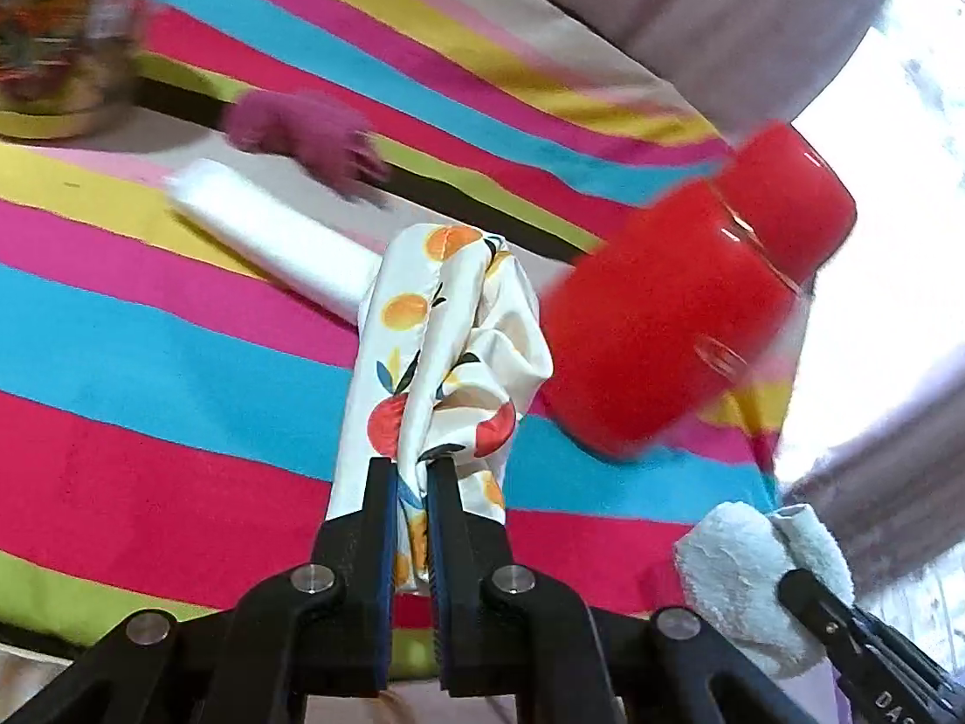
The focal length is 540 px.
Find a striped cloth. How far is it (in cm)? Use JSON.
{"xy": [4, 382], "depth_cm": 18.2}
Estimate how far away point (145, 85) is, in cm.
34.1
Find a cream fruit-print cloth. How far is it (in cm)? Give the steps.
Position in the image: (451, 351)
Edges: (347, 393), (518, 421)
Apparent size = √((518 − 347)² + (421 − 393)²) = 173 px
Actual size ≈ 4.2 cm
Distance = focal length × actual size ÷ apparent size = 540 × 4.2 ÷ 173 = 13.1 cm
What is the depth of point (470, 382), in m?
0.123
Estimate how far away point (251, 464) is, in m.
0.223
